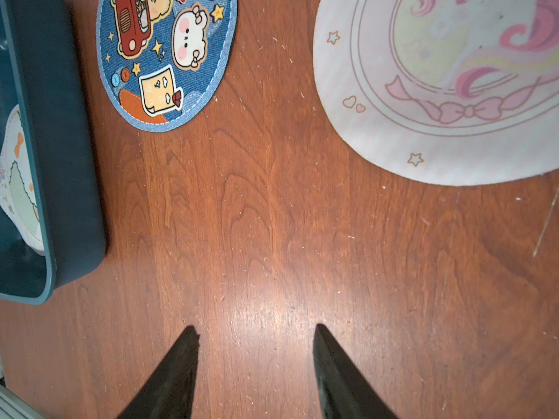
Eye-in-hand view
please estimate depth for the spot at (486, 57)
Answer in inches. 5.6
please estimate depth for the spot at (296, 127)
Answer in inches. 7.2
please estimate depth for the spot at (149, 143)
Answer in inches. 9.2
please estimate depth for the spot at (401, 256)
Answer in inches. 6.7
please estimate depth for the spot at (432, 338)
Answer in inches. 6.8
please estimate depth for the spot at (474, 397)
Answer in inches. 6.7
